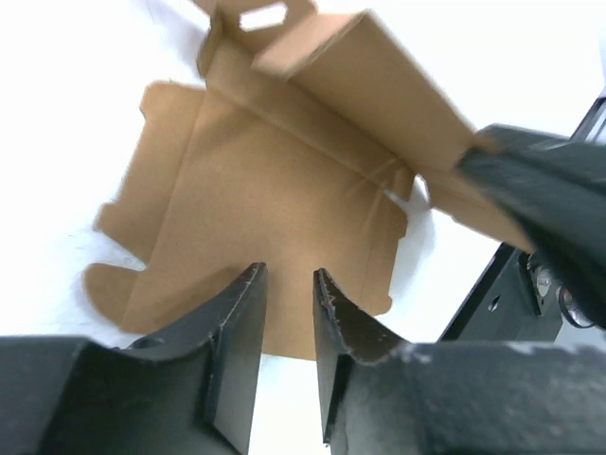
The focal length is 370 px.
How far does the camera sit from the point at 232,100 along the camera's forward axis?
17.1 centimetres

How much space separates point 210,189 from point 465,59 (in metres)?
0.245

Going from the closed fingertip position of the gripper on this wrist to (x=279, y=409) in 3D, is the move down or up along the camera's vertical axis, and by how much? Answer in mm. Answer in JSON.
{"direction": "down", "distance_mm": 72}

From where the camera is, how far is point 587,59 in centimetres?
47.6

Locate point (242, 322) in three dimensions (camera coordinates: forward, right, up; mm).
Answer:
(97, -15, -24)

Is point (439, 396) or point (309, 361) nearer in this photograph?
point (439, 396)

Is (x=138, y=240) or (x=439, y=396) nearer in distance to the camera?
(x=439, y=396)

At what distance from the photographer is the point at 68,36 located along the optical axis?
132 millimetres

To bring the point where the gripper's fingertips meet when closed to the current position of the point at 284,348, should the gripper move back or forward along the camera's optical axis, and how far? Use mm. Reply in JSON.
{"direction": "forward", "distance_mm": 39}

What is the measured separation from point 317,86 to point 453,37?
178 millimetres

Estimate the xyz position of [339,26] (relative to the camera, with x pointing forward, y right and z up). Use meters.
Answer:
(0.085, 0.009, 0.047)

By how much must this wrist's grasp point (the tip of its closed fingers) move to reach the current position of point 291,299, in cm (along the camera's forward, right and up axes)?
(4.1, 0.0, -1.7)

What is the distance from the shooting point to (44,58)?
0.419 ft

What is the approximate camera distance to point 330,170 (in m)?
0.207

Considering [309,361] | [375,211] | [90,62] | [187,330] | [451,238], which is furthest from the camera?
[451,238]

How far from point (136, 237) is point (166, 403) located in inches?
4.17

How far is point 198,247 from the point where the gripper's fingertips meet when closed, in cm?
4.2

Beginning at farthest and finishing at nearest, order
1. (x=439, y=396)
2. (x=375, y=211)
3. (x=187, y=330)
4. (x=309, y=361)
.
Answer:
(x=375, y=211) → (x=309, y=361) → (x=187, y=330) → (x=439, y=396)

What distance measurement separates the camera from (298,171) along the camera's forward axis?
19.3 centimetres

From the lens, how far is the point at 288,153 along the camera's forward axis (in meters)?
0.189

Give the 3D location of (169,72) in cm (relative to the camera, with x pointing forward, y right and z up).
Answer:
(15.4, -5.5, 6.6)

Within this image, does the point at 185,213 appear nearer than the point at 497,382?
No

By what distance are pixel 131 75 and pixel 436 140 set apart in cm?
12.3

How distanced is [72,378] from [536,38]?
0.484 m

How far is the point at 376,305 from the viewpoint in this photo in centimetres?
22.9

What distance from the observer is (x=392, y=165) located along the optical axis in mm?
235

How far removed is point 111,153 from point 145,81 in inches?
1.28
